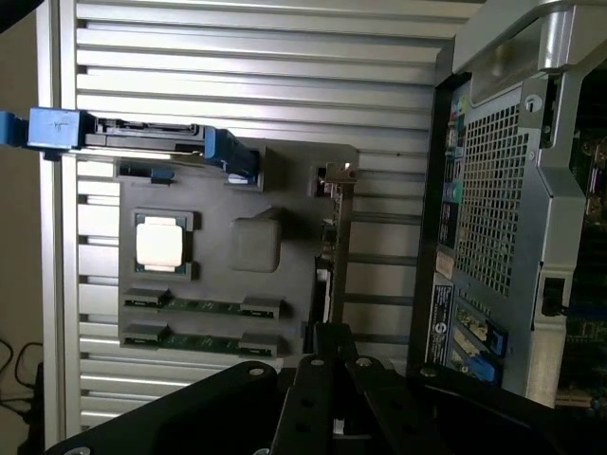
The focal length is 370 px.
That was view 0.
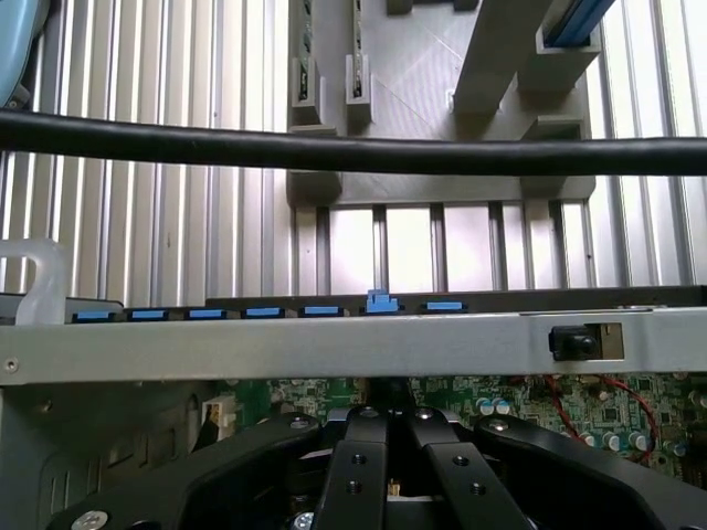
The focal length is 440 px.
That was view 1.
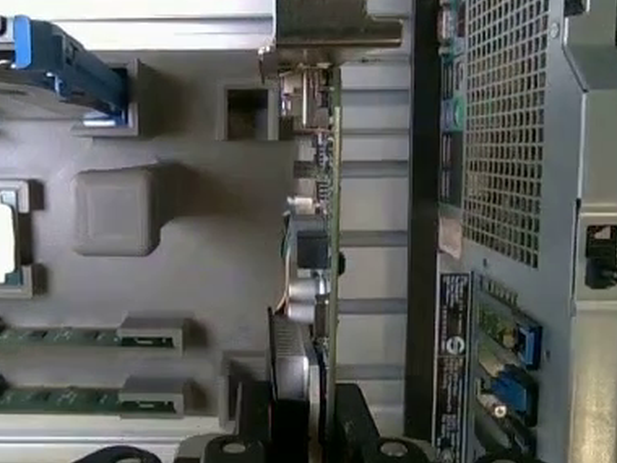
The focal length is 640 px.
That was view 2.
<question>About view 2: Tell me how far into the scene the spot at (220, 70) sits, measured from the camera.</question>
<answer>around 346 mm</answer>
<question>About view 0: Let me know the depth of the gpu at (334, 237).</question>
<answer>around 277 mm</answer>
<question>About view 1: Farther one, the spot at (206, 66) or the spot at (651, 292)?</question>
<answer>the spot at (206, 66)</answer>
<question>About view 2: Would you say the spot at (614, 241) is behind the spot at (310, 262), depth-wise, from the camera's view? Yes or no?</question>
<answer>yes</answer>
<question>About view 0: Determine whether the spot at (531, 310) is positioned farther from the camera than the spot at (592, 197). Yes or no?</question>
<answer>no</answer>
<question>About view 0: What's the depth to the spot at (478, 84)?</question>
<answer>around 276 mm</answer>
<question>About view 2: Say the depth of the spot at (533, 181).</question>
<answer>around 230 mm</answer>
